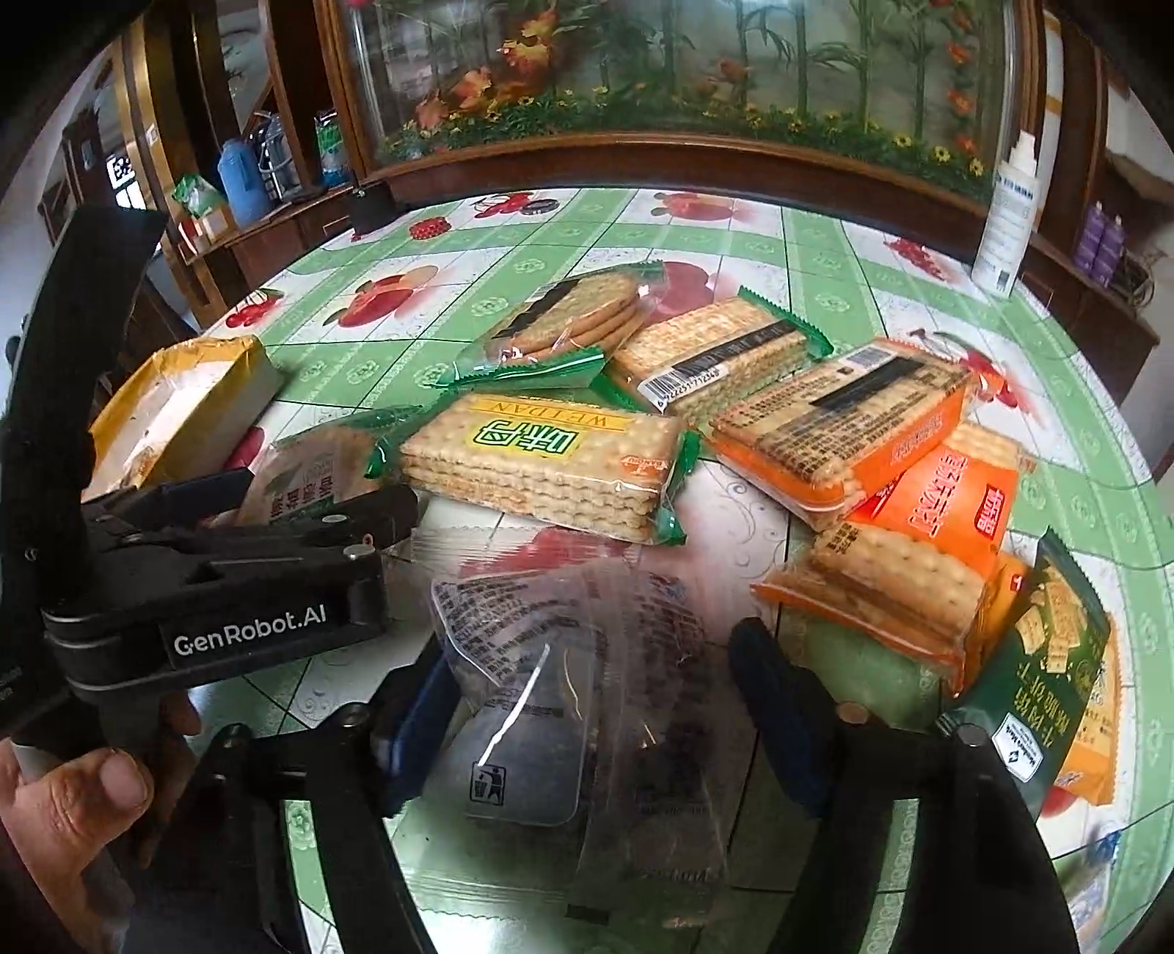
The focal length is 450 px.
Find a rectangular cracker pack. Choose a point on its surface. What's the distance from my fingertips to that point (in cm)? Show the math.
Where the fingertips would meet: at (602, 630), depth ≈ 12.9 cm
Rectangular cracker pack: at (544, 463), depth ≈ 12.9 cm
Forward = object depth - fingertip depth = 12.9 - 12.9 = 0.0 cm
Right of the fingertips ≈ -1.7 cm
Down from the fingertips ≈ -4.9 cm
Straight-line distance = sqrt(forward^2 + right^2 + down^2) = sqrt(0.0^2 + (-1.7)^2 + (-4.9)^2) = 5.2 cm
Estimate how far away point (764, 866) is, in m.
0.082
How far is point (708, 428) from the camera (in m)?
0.158
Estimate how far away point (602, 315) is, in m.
0.165
